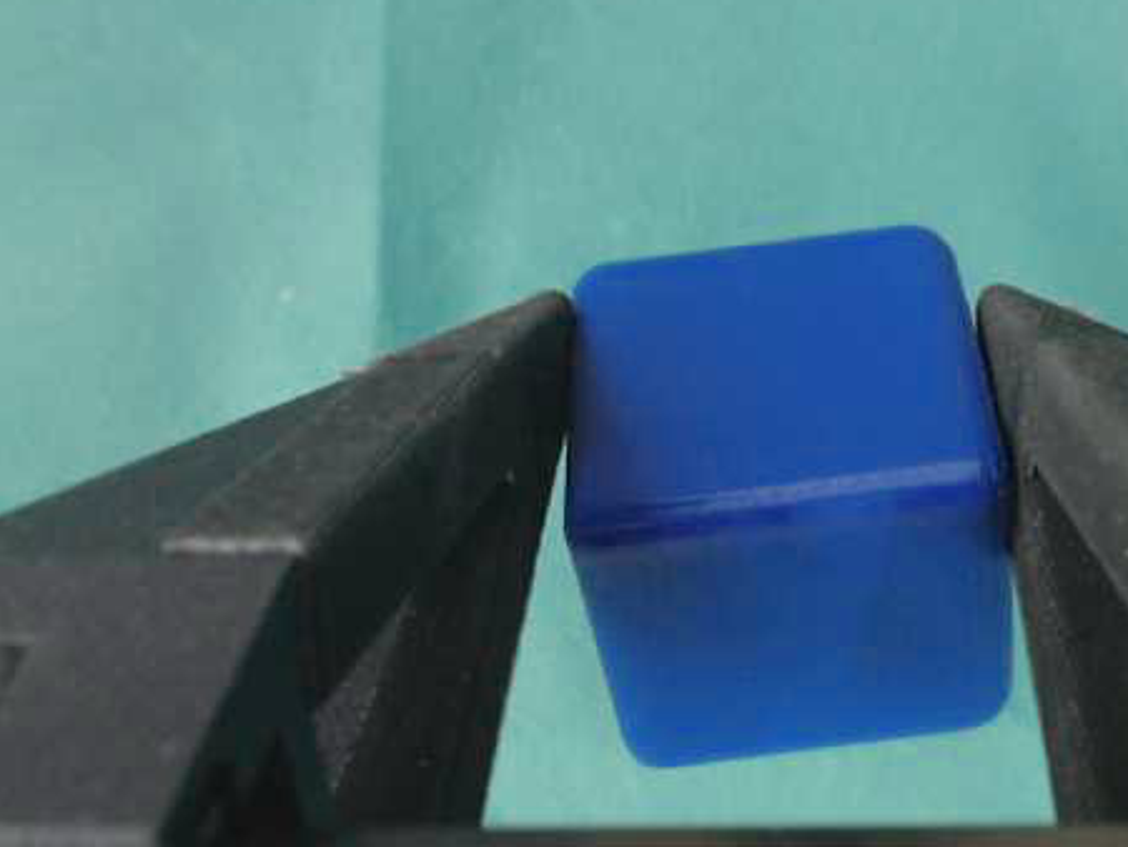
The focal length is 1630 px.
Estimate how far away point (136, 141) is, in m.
0.308
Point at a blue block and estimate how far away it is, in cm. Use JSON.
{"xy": [788, 514], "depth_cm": 13.4}
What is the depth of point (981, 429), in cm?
13.6
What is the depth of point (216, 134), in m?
0.308
